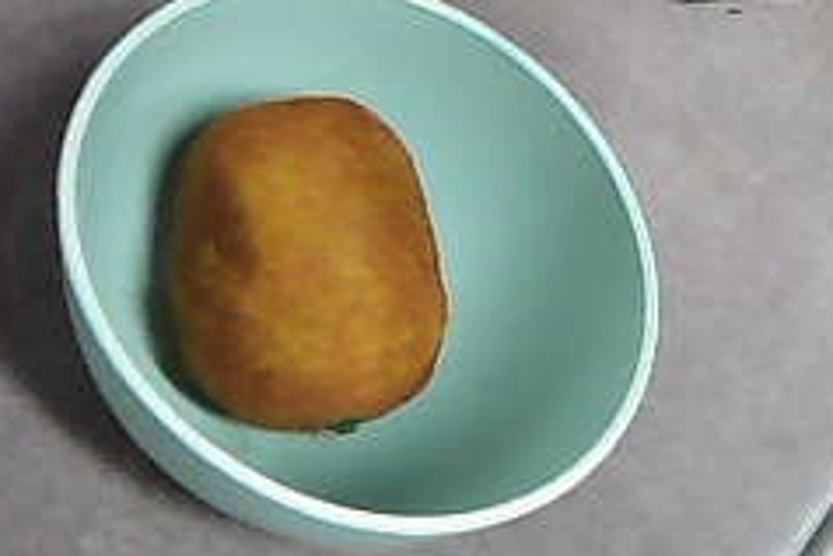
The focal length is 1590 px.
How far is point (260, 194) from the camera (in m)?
0.31
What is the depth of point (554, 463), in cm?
31.3
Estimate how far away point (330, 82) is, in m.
0.35
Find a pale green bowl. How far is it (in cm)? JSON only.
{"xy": [530, 400], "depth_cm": 33.8}
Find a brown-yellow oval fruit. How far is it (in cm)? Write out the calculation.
Location: (302, 257)
Opposite edges: (270, 102), (331, 425)
Apparent span = sqrt((331 - 270)^2 + (425 - 102)^2) = 329 px
Physical span: about 6.6 cm
Distance = focal length * physical span / apparent span = 1590 * 6.6 / 329 = 31.9 cm
